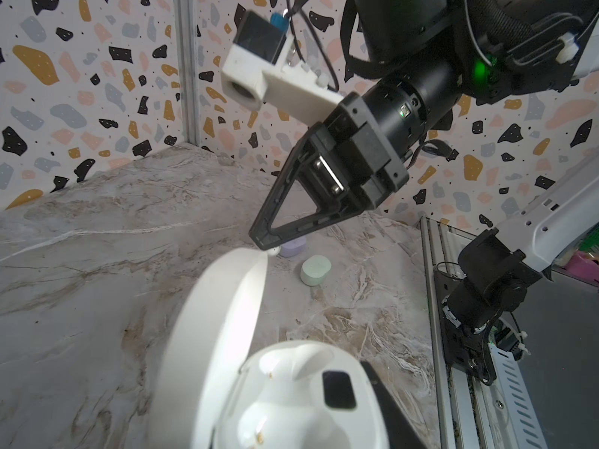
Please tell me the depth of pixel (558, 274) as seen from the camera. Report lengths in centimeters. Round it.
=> 61 centimeters
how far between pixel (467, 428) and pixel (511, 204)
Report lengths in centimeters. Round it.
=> 53 centimeters
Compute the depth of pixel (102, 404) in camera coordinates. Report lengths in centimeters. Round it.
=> 25 centimeters
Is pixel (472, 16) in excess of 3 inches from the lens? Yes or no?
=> yes
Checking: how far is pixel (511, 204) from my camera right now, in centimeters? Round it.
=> 62 centimeters
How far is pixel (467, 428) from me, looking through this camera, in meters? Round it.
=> 0.30 meters
